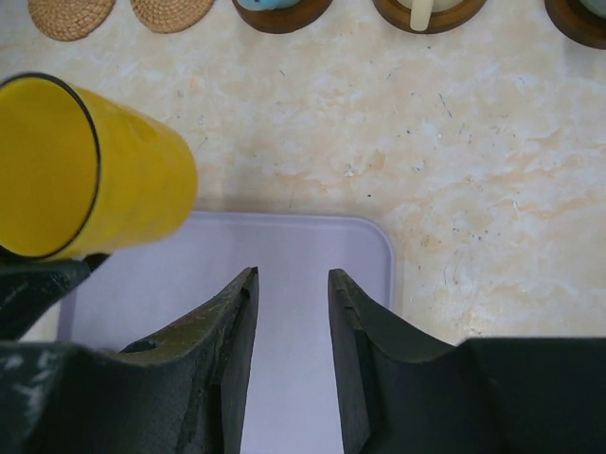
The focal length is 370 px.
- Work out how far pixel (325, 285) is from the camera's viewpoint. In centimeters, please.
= 31.7
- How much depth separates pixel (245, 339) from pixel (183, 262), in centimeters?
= 22.9
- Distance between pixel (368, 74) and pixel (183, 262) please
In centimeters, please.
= 24.3
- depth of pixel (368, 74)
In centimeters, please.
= 33.8
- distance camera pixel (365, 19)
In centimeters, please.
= 34.5
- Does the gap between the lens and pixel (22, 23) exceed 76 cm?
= No.
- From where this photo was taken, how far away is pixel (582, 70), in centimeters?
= 30.5
